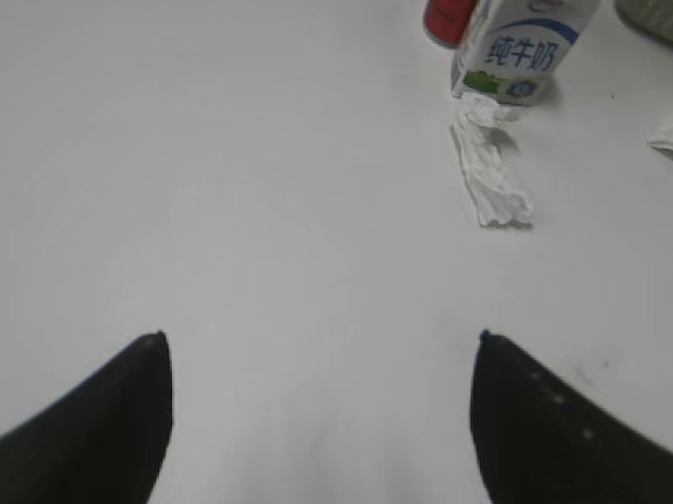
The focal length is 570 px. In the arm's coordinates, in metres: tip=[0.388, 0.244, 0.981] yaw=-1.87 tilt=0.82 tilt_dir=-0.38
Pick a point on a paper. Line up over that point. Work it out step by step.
Paper: pixel (502, 204)
Spot straight below the gripper: (281, 449)
Gap right in the picture ≈ 0.144 m
Gap up in the picture ≈ 0.155 m
Picture right, in the arm's axes = (cos(yaw), sin(yaw)) = (cos(-1.87), sin(-1.87)) = (-0.295, -0.956)
Picture up, in the arm's axes = (-sin(yaw), cos(yaw)) = (0.956, -0.295)
Move = gap right * picture right + gap up * picture up = 0.144 * (-0.295, -0.956) + 0.155 * (0.956, -0.295) = (0.106, -0.183) m
Goal = tip + move = (0.388, 0.244) + (0.106, -0.183) = (0.494, 0.061) m
Distance to move = sqrt(0.106^2 + (-0.183)^2) = 0.211 m
Lined up to begin with (within 0.02 m)? 0.211 >= 0.02, so no
